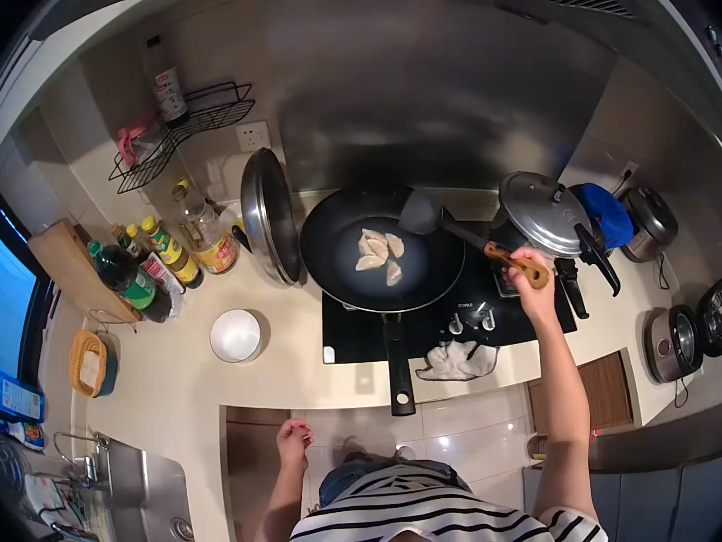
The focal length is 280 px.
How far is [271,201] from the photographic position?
70.7 centimetres

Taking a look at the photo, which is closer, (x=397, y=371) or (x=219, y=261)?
(x=397, y=371)

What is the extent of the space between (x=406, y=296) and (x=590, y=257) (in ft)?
1.441

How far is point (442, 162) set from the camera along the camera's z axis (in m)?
0.798

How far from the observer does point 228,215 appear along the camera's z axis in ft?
2.585

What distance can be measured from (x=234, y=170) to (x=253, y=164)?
275mm

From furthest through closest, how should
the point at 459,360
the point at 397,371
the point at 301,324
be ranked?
the point at 301,324, the point at 459,360, the point at 397,371

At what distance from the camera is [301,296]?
0.694m

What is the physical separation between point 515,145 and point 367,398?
0.924 metres

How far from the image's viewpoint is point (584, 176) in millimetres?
686

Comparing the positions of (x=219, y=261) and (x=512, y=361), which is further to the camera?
(x=219, y=261)

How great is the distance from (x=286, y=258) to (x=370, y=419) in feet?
3.030

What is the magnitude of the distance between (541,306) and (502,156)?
685mm

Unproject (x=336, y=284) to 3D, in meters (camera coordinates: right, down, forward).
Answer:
(-0.053, 0.029, 0.612)

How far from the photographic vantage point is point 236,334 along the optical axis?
2.014 feet

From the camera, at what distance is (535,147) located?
77.9 centimetres

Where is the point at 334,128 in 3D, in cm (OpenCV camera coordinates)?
(-9.3, -47.7, 84.5)

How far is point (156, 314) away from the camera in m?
0.616

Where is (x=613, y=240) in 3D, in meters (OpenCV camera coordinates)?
(0.845, -0.109, 0.637)

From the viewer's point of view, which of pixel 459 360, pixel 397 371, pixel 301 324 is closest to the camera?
pixel 397 371

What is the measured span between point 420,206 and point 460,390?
16.81 inches

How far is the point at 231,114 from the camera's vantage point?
0.488 meters

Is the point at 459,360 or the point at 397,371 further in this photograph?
the point at 459,360
